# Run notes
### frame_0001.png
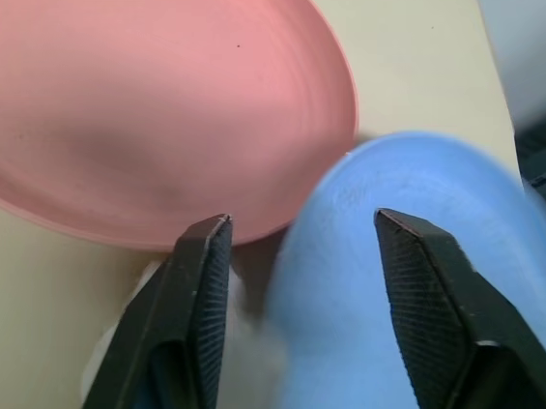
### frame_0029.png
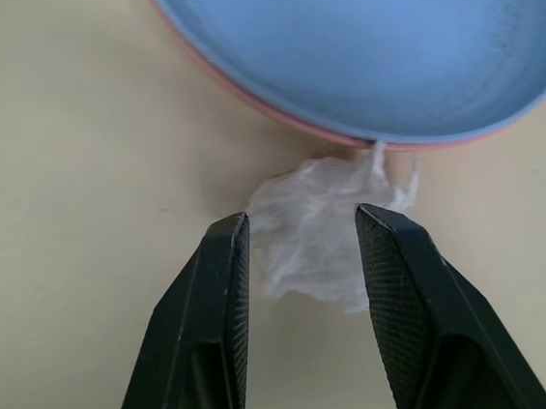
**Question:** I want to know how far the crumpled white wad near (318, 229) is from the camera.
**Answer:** approximately 12.0 cm

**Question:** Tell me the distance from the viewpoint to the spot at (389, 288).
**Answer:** approximately 7.6 cm

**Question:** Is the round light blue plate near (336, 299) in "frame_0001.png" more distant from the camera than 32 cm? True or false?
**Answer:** false

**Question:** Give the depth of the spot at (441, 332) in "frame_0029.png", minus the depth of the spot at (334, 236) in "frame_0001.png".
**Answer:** -10.9 cm

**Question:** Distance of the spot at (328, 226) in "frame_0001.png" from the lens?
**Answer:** approximately 16.7 cm

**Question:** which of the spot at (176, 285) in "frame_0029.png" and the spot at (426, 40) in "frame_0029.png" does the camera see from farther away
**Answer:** the spot at (426, 40) in "frame_0029.png"

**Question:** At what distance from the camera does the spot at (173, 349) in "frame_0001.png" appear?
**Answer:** approximately 6.0 cm

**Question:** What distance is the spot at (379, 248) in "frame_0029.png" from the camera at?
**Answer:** approximately 8.3 cm

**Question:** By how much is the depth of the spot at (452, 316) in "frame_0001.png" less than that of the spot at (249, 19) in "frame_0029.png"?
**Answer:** 9.3 cm

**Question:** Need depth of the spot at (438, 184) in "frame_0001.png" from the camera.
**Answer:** approximately 20.9 cm

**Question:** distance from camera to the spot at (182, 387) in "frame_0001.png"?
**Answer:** approximately 6.4 cm

